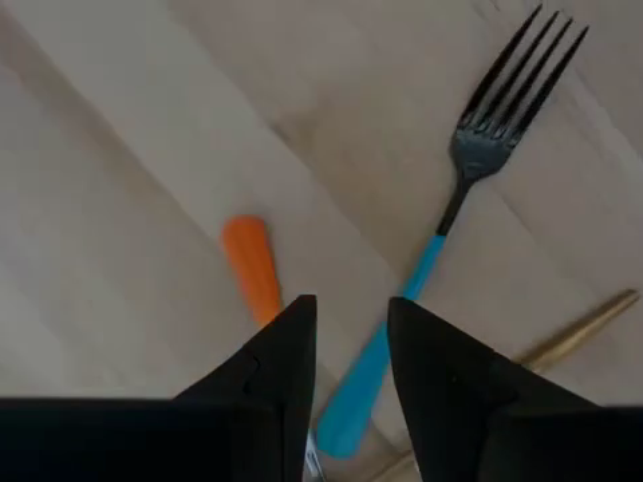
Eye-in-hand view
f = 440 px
From where the picture was taken, the surface at x=149, y=145 is about 17 cm away.
distance from the surface at x=324, y=63 to the surface at x=473, y=395 is roughly 13 cm
The surface at x=324, y=63 is at a depth of 16 cm.
Of the pair the surface at x=596, y=249 and the surface at x=473, y=395, the one farther out is the surface at x=596, y=249.
The distance between the lens and the surface at x=324, y=251 is 17 cm.
From where the picture was taken, the surface at x=343, y=197 is about 16 cm away.
Relative to the camera, the surface at x=421, y=285 sits at a depth of 17 cm.
